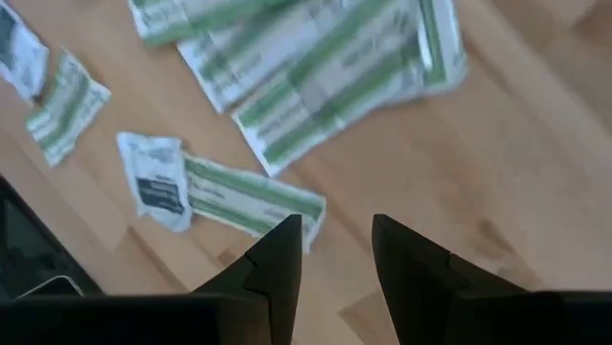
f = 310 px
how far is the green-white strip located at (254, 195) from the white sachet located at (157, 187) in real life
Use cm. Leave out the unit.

6.7

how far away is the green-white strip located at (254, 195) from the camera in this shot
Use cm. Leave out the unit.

15.2

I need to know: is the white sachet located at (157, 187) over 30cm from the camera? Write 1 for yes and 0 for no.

0

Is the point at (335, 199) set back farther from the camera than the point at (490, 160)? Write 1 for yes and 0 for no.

1

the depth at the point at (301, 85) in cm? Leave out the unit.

12.3

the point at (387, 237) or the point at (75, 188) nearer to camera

point at (387, 237)

